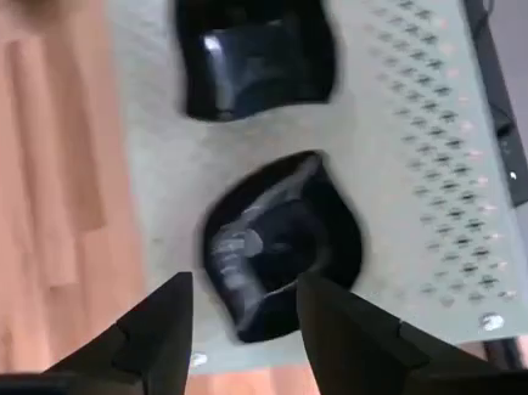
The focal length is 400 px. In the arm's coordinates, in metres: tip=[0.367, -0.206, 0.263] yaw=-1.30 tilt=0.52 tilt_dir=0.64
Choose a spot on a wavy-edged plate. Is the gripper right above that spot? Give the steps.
Wavy-edged plate: pixel (285, 243)
Going straight down, the gripper lands at: (273, 276)
Gap right in the image ≈ 0.007 m
Gap up in the image ≈ 0.019 m
Image right, in the arm's axes = (cos(yaw), sin(yaw)) = (cos(-1.30), sin(-1.30)) = (0.267, -0.964)
Image up, in the arm's axes = (-sin(yaw), cos(yaw)) = (0.964, 0.267)
Move = gap right * image right + gap up * image up = 0.007 * (0.267, -0.964) + 0.019 * (0.964, 0.267) = (0.020, -0.002) m
New position = tip + move = (0.367, -0.206) + (0.020, -0.002) = (0.387, -0.208) m
Distance to move = sqrt(0.020^2 + (-0.002)^2) = 0.02010 m
Lined up (within 0.02 m)? 0.02010 >= 0.02, so no
